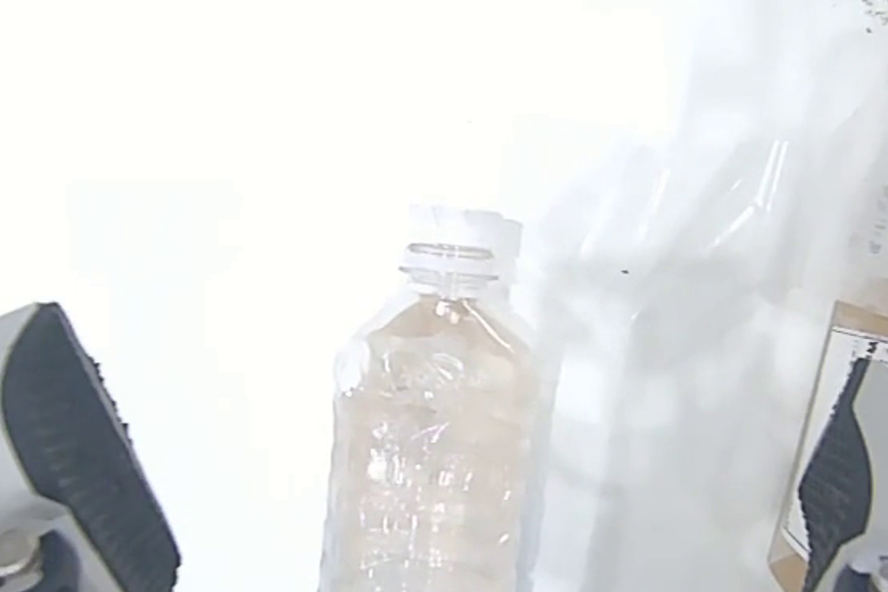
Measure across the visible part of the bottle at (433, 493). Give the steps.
True size ≈ 6.9 cm
Edge pixels: (330, 483), (524, 502)
Apparent size = √((524 - 330)² + (502 - 483)²) = 195 px
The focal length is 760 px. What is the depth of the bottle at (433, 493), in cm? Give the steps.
Distance = focal length · true size / apparent size = 760 · 6.9 / 195 = 26.9 cm
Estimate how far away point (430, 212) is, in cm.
26.3
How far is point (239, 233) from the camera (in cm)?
27.7
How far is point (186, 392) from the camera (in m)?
0.29
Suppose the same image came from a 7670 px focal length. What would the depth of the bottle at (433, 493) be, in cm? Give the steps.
Distance = focal length · true size / apparent size = 7670 · 6.9 / 195 = 271.4 cm
